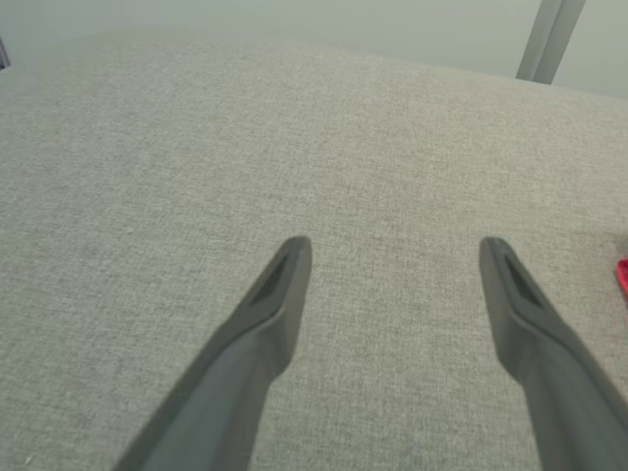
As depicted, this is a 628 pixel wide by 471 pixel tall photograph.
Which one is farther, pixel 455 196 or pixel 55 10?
pixel 55 10

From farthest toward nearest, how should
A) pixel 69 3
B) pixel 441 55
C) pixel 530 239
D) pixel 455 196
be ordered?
pixel 69 3 > pixel 441 55 > pixel 455 196 > pixel 530 239

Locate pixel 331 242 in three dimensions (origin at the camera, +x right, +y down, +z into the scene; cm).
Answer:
(1.0, 0.3, 21.3)

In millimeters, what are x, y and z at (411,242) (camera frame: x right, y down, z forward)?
(51, 4, 213)

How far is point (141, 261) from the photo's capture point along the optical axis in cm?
20.6

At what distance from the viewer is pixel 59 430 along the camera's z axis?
15.9 centimetres

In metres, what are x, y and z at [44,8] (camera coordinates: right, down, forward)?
(-0.486, -0.414, 0.814)

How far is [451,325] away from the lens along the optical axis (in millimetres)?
181

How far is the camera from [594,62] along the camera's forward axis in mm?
649

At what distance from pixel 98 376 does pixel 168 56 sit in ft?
0.988

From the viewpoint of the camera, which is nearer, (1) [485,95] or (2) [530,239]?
(2) [530,239]

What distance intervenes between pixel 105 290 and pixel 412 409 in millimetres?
140

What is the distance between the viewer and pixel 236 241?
21.5 cm

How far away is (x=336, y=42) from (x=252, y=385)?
0.741 metres

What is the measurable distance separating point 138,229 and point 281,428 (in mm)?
122

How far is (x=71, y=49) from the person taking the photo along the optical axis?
0.404m

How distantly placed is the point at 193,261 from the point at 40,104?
0.200m

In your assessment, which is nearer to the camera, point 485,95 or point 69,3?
point 485,95

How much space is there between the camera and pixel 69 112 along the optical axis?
11.98 inches

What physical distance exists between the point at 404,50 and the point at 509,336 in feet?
2.368

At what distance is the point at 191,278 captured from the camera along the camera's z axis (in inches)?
7.87

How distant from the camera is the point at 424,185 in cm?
24.6

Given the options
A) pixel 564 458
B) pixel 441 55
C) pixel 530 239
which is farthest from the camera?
pixel 441 55
